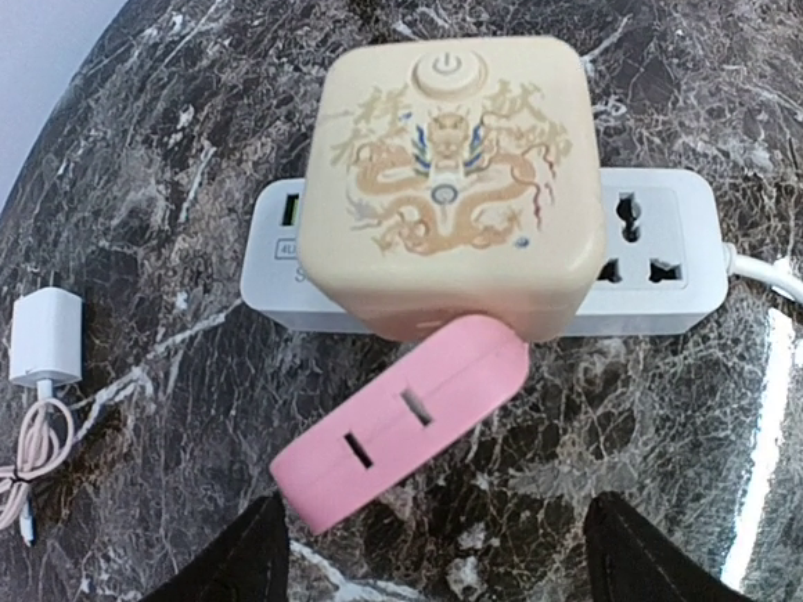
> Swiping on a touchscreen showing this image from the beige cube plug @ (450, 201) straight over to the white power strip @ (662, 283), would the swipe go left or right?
Right.
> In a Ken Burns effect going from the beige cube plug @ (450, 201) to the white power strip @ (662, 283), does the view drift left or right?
Right.
